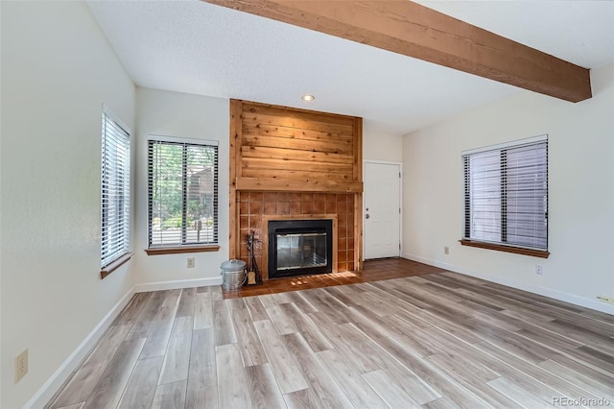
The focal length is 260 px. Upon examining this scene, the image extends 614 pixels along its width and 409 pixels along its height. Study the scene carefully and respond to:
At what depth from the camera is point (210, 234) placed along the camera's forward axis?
3680 mm

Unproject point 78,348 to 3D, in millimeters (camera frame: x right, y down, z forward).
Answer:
(-1620, 1022, 1852)

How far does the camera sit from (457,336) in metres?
2.23

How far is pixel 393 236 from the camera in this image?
5523 mm

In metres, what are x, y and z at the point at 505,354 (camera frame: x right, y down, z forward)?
(1.49, 1.13, 1.97)

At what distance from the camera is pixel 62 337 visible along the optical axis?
1.68m

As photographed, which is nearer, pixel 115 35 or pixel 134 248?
pixel 115 35

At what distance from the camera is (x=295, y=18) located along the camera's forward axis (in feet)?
5.33

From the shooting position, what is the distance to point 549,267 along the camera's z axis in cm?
317

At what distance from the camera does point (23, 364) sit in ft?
4.33

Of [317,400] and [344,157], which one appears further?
[344,157]

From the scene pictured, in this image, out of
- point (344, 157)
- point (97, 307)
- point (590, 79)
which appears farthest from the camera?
point (344, 157)

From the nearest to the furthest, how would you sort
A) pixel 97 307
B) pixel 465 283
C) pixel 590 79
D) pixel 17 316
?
1. pixel 17 316
2. pixel 97 307
3. pixel 590 79
4. pixel 465 283

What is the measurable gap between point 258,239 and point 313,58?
250 centimetres

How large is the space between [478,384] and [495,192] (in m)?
3.08

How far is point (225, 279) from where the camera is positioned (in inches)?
137

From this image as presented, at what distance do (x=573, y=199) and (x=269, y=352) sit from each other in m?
3.66

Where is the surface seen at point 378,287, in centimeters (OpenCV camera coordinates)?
(97, 113, 356)

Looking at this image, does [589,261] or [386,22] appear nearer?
[386,22]

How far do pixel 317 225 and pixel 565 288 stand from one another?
3.16 m

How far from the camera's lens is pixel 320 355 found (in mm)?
1961

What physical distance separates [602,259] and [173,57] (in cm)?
491

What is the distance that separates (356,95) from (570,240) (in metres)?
3.07
